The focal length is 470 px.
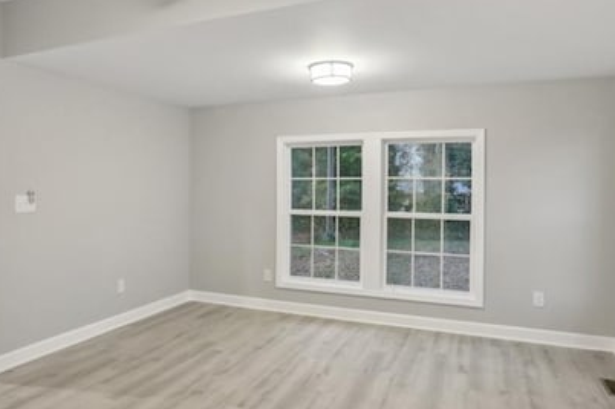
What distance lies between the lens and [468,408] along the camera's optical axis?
3.06 meters

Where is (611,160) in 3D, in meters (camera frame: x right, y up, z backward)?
(2.53, 0.38, -4.22)

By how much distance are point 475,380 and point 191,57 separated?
311cm

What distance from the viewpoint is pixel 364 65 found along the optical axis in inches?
148

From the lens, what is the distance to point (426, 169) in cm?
486

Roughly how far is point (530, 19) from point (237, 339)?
3287 millimetres

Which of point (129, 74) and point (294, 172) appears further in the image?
point (294, 172)

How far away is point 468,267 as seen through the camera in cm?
473

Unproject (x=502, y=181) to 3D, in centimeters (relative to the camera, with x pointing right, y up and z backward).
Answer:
(177, 21, -450)

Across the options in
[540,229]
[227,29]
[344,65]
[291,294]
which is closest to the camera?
[227,29]

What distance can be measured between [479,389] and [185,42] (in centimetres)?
308

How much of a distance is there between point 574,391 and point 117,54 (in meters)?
3.94

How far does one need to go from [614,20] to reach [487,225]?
2.08m

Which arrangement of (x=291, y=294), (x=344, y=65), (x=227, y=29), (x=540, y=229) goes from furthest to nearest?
1. (x=291, y=294)
2. (x=540, y=229)
3. (x=344, y=65)
4. (x=227, y=29)

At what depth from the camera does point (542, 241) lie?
440 centimetres

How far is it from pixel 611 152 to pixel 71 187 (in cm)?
464

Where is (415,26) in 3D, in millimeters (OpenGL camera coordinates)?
(639, 1072, -2891)

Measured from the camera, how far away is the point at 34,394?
2946 mm

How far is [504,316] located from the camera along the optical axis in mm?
4507

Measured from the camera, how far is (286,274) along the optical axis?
5.28m

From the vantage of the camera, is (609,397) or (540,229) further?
(540,229)

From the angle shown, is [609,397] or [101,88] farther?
[101,88]

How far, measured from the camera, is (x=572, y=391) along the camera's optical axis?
11.0 ft
